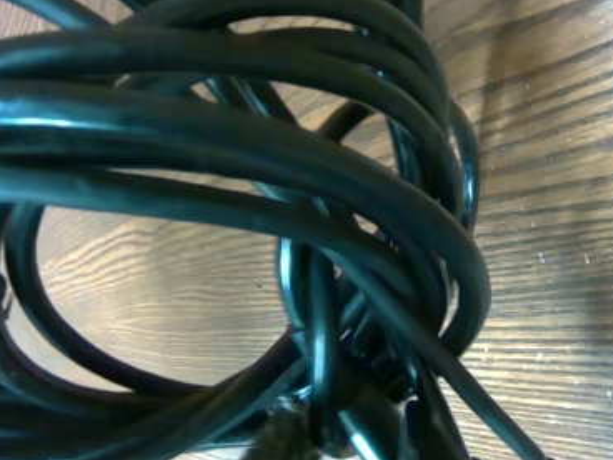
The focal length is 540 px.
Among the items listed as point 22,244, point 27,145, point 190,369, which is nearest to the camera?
point 27,145

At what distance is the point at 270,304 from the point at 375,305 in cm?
17.9

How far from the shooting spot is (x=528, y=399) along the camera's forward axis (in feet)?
0.554

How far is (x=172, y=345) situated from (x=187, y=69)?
1.119ft

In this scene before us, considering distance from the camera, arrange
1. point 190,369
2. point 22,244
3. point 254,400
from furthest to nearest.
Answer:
point 190,369 → point 254,400 → point 22,244

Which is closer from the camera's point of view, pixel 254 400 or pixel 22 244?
pixel 22 244

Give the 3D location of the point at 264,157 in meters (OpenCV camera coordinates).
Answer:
(-0.005, -0.008, 0.063)

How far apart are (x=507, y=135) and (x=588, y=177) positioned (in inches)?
0.93

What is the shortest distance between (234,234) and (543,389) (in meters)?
0.154

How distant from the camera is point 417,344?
0.092 meters

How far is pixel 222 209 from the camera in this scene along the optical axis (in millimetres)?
66

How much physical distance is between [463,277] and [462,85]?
7.5 centimetres

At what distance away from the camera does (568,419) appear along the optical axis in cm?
16.0

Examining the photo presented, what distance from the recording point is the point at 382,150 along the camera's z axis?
0.173 meters

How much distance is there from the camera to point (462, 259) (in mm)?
82

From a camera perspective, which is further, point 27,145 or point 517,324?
point 517,324

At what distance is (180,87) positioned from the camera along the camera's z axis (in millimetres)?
70

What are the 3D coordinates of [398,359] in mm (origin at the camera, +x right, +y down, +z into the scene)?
(17, 24, 98)

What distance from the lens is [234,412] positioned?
98 mm

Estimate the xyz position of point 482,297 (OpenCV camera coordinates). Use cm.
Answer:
(3.0, 1.2, 9.0)

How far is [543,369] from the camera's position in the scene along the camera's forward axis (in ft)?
0.524

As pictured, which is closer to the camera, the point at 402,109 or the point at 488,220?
the point at 402,109
